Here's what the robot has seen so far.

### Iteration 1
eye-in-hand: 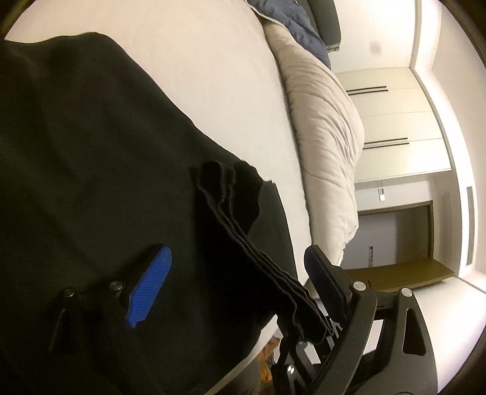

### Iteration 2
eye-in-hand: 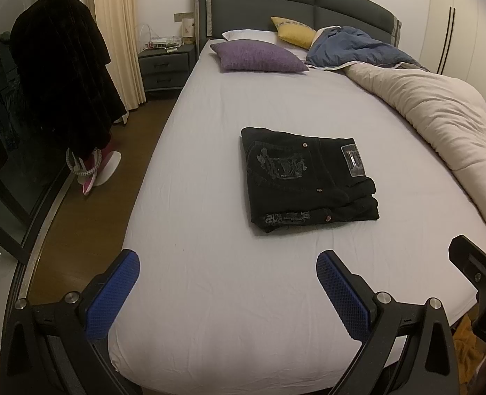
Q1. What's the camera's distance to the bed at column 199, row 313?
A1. 0.3 m

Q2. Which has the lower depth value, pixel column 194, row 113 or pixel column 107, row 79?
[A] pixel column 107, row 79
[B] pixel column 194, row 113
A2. [B] pixel column 194, row 113

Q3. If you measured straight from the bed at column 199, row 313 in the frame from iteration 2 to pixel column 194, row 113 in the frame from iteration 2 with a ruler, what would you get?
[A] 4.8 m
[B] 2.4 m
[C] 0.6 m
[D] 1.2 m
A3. [C] 0.6 m

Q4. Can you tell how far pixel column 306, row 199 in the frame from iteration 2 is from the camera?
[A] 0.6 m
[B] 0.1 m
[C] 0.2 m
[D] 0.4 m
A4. [D] 0.4 m

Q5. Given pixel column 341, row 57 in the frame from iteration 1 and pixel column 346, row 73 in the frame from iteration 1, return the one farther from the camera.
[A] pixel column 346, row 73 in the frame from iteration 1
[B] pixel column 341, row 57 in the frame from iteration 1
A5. [A] pixel column 346, row 73 in the frame from iteration 1

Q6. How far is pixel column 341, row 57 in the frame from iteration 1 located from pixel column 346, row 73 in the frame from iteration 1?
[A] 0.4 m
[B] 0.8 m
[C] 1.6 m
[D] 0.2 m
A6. [A] 0.4 m

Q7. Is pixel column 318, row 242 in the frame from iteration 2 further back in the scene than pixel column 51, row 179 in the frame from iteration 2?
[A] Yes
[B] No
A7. [B] No

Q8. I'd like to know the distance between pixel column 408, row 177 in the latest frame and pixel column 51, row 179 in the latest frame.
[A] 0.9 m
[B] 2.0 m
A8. [B] 2.0 m

